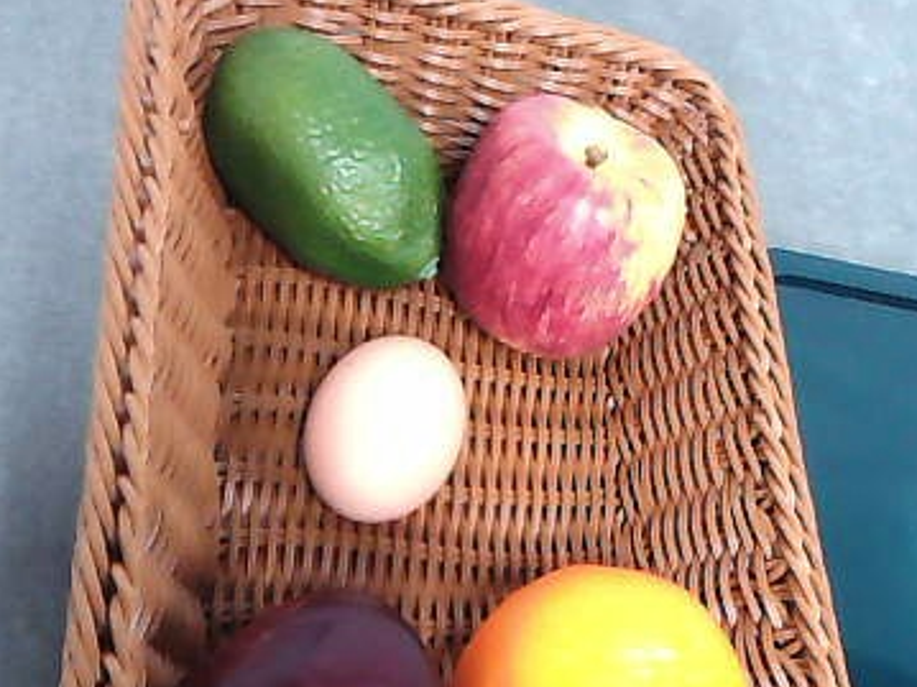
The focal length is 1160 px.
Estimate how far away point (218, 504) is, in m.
0.32
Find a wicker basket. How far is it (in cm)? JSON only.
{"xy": [647, 455], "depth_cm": 37.3}
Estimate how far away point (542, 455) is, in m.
0.37
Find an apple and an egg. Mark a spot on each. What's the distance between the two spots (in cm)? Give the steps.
Apple: at (568, 200), depth ≈ 32.7 cm
Egg: at (386, 422), depth ≈ 31.3 cm
Offset in the image plane ≈ 8.1 cm
Depth offset = 32.7 − 31.3 = 1.4 cm
Total distance = √(offset in the image plane² + depth offset²) = √(8.1² + 1.4²) = 8.2 cm
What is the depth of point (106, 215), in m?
0.36
